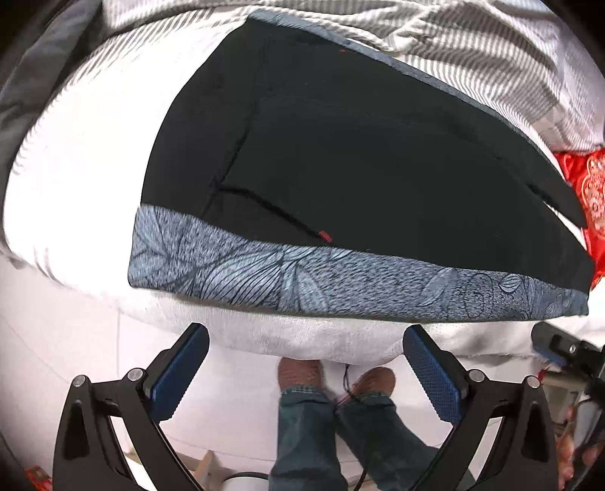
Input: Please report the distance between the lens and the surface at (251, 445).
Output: approximately 0.490 meters
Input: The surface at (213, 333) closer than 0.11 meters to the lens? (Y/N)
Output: N
